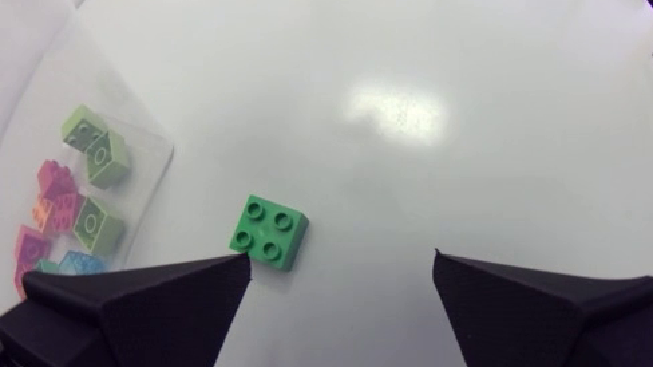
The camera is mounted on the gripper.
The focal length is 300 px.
**I wonder if pixel (379,43) is further away from the camera than the green four-stud duplo brick near (270,232).
1) No
2) Yes**
2

**I wonder if pixel (522,74) is further away from the camera than pixel (514,235).
1) No
2) Yes**
2

**I wonder if pixel (221,358) is further away from the camera than pixel (507,34).
1) Yes
2) No**
2

**From the camera, how far is pixel (549,123)?
1) 17.0 cm
2) 25.3 cm**
1

**Distance, the green four-stud duplo brick near (270,232) to pixel (522,74)?
1) 20.9 cm
2) 41.0 cm**
1

